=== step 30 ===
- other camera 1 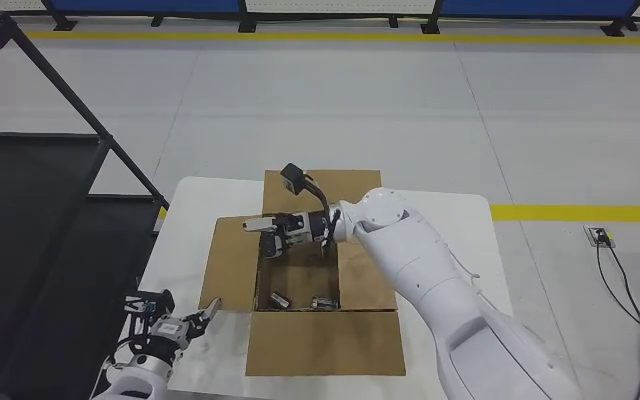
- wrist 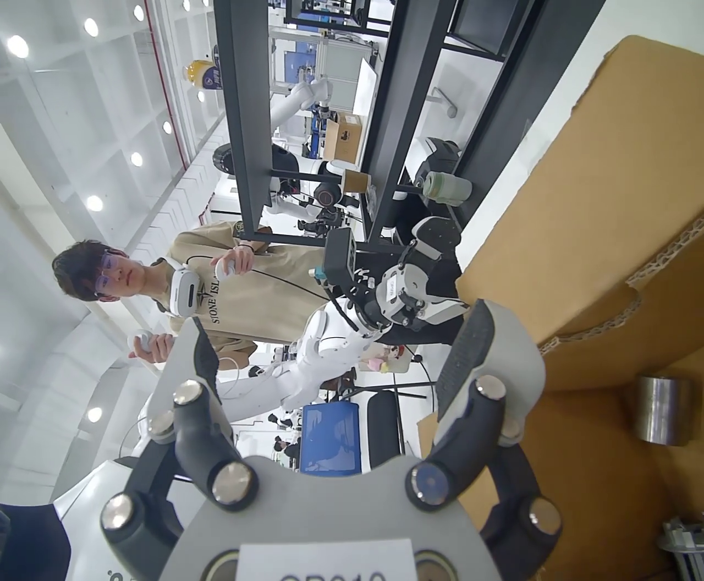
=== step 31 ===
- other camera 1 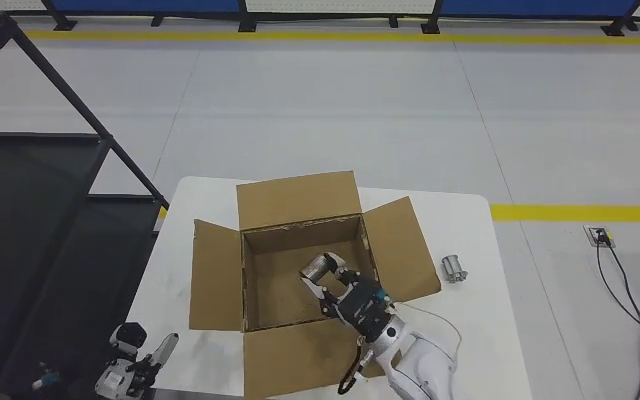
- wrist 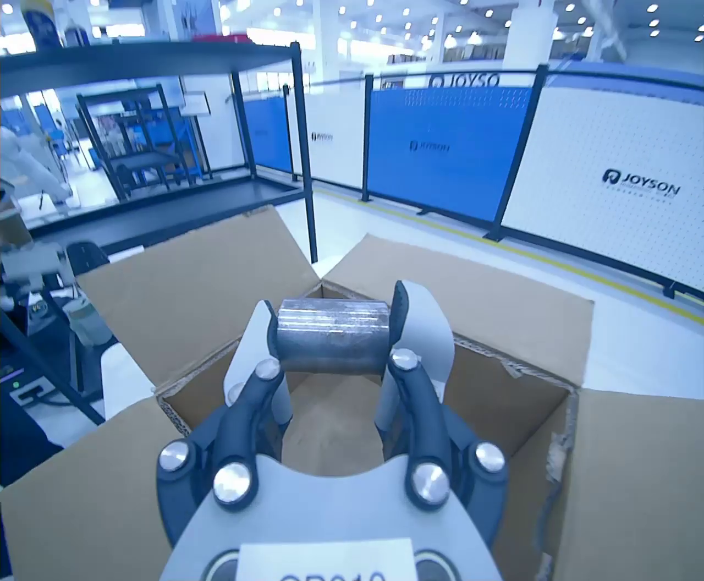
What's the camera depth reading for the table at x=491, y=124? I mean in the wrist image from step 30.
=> It's 0.780m away.
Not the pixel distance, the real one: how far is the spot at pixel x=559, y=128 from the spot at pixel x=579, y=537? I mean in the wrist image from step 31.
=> 2.373m or so.
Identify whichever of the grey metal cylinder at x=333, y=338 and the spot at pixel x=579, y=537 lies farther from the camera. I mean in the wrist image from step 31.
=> The spot at pixel x=579, y=537 is deeper.
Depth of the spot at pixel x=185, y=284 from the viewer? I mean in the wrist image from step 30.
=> Its depth is about 0.755m.
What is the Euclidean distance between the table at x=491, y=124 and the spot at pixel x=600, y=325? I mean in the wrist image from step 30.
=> 0.880m or so.
